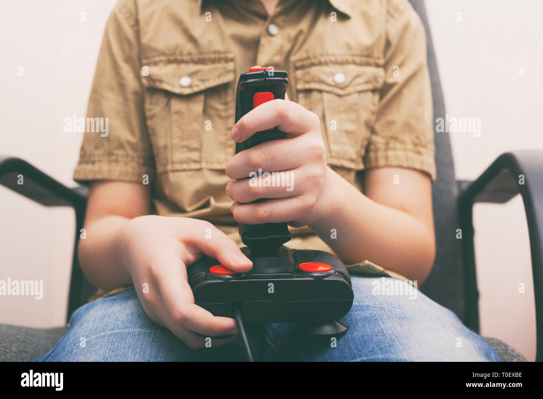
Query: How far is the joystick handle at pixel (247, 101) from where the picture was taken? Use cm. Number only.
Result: 33.2
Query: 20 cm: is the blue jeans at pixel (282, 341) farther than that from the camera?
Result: Yes
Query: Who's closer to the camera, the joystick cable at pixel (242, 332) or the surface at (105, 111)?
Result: joystick cable at pixel (242, 332)
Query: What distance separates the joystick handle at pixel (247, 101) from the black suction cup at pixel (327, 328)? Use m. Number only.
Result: 0.168
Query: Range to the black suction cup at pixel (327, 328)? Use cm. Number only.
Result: 34.4
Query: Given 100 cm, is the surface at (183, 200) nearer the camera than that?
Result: Yes
